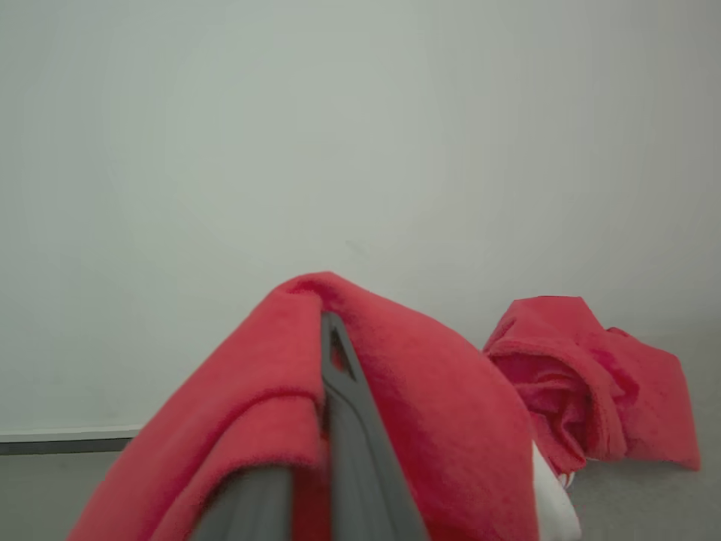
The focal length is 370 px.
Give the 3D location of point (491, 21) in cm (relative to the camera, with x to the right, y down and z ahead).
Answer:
(18.2, -34.8, 55.3)

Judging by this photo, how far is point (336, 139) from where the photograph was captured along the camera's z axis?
1.926 ft

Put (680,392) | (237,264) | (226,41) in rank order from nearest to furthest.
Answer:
(680,392) < (226,41) < (237,264)

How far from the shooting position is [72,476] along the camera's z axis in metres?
0.681

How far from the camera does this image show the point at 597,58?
0.578m

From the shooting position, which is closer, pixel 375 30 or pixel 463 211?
pixel 375 30

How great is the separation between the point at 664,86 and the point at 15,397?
4.328ft

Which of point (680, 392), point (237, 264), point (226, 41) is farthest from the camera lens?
point (237, 264)

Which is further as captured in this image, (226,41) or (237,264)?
(237,264)

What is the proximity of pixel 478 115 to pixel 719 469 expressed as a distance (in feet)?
1.660

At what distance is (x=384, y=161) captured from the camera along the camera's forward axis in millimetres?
604

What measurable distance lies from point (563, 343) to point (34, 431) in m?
1.028

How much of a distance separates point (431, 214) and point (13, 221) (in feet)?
2.371

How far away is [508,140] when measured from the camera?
60.8cm

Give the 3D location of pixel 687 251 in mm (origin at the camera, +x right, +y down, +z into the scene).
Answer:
(577, -33, 694)

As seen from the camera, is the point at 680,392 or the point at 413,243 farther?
the point at 413,243

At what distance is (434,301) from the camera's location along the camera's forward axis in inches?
27.30

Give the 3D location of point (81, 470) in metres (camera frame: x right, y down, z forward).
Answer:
(-0.609, 0.437, 0.696)

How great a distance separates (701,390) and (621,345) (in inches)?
5.06

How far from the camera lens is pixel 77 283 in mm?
619

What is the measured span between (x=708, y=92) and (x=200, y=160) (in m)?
0.792

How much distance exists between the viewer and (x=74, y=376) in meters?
0.678

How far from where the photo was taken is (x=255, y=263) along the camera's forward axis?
2.094 ft
